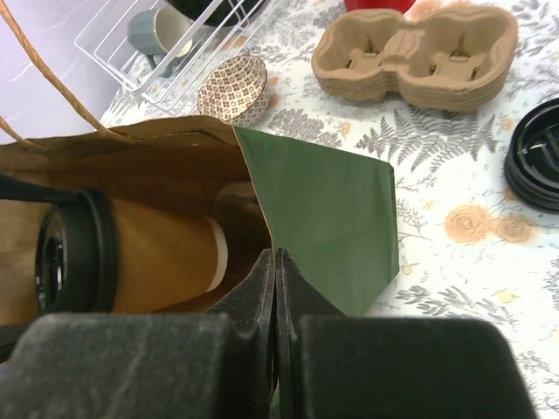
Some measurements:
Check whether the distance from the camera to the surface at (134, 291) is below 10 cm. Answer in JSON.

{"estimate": false}

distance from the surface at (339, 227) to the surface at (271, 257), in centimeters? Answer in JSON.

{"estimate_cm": 9.2}

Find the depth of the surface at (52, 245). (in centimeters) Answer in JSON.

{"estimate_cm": 19.1}

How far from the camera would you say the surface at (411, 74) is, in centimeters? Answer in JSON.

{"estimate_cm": 37.5}

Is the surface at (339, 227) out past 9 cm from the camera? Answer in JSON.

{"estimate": true}

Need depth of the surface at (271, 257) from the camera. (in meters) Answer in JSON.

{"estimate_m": 0.132}

